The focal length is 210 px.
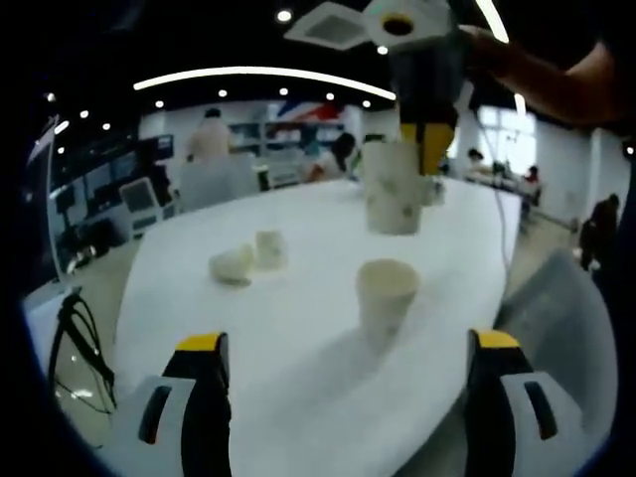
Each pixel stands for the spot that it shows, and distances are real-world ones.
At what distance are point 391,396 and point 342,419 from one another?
0.06 meters

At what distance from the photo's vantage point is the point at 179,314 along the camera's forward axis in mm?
286

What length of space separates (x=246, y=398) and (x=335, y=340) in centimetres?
14.4

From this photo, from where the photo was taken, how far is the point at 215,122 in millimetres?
1780

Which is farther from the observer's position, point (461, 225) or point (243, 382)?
point (461, 225)

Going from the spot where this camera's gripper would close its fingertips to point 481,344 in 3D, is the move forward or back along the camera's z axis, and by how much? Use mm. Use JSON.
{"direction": "back", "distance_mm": 42}

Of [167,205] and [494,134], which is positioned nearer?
[167,205]

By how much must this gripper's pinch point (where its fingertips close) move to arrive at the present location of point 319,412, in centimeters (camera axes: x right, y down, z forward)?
(-1.9, 13.0, 4.9)

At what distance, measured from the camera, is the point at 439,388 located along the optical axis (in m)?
0.19

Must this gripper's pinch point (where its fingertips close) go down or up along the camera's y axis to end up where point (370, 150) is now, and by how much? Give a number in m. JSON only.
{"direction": "up", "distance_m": 0.135}

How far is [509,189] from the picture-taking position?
2300 millimetres

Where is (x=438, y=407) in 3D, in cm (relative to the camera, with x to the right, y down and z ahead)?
(11.1, 18.3, 16.4)

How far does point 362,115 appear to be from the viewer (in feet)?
20.16

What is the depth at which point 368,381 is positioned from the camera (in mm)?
210

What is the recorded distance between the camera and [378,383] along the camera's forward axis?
0.21 meters

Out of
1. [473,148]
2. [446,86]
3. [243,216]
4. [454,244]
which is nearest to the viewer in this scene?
[446,86]

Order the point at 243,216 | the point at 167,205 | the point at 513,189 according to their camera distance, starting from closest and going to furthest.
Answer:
the point at 243,216 → the point at 167,205 → the point at 513,189

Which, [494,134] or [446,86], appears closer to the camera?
[446,86]

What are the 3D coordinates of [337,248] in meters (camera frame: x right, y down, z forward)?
(-0.005, 0.012, 0.516)

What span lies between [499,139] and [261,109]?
589.7cm

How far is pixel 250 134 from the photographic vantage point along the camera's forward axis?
171.73 inches

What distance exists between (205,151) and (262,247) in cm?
212.3

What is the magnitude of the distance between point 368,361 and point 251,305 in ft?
0.70

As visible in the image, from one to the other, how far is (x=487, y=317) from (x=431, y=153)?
29.1 cm

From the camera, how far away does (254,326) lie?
0.29 metres

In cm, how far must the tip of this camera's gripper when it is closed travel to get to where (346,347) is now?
16.1

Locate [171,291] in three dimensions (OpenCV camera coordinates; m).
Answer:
(-0.361, 0.102, 0.340)
